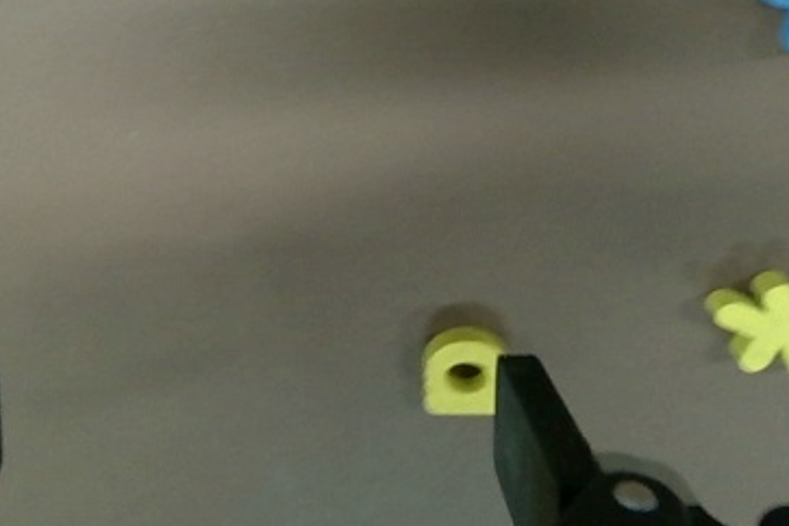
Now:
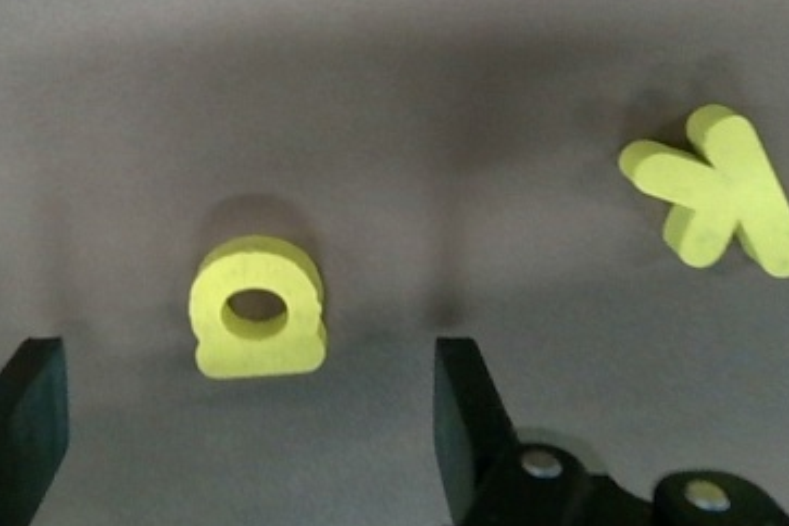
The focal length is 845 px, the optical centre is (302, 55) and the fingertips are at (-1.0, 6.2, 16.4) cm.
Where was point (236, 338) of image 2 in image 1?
[452, 391]
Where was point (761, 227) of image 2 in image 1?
out of view
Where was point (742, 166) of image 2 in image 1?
[787, 314]
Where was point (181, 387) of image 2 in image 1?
[407, 417]
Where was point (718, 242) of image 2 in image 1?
[766, 358]
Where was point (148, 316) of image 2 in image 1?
[389, 370]
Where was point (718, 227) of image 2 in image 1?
[767, 349]
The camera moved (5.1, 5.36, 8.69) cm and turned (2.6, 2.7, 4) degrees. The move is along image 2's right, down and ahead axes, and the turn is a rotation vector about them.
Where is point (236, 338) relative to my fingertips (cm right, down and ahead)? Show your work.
Match in image 1: (452, 391)
Lens distortion: small
Without the rotation = (452, 391) rotated by (-2.6, -2.7, -4) degrees = (438, 423)
Shift in x = 438 - 236 = 202 px
Pixels from centre = 438 - 302 = 136 px
Depth = (focal length × move right - pixels from centre × move ahead) / shift = (845 × 5.1 - 136 × 8.69) / 202 = (4309.5 - 1181.84) / 202 = 3127.66 / 202 = 15.5 cm
Right of the camera = (x - centre x) × depth / focal length = (236 - 302) × 15.5 / 845 = -1.2 cm
Down from the camera = (y - centre y) × depth / focal length = (338 - 55) × 15.5 / 845 = 5.2 cm
Offset = (right, down, depth) - fingertips = (-1.2, 5.2, 15.5) - (-1.0, 6.2, 16.4) = (-0.2, -1.0, -0.9) cm
Would closing now pinch that exact spot? maybe
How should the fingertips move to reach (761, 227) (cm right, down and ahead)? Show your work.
Match in image 1: out of view, so can't triangulate
Depth ≈ 14.7 cm
Right of the camera = (x - centre x) × depth / focal length = (761 - 302) × 14.7 / 845 = 8.0 cm
Down from the camera = (y - centre y) × depth / focal length = (227 - 55) × 14.7 / 845 = 3.0 cm
Offset = (right, down, depth) - fingertips = (8.0, 3.0, 14.7) - (-1.0, 6.2, 16.4) = (9.0, -3.2, -1.7) cm
Would closing now pinch that exact spot? no
